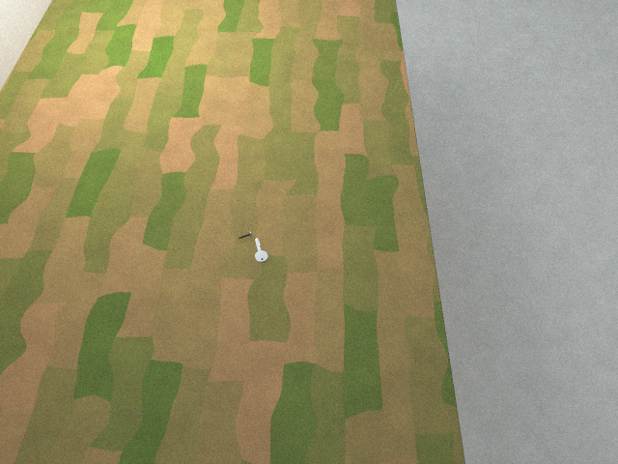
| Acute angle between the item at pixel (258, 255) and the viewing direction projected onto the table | 16° |
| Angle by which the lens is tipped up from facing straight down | 35° |
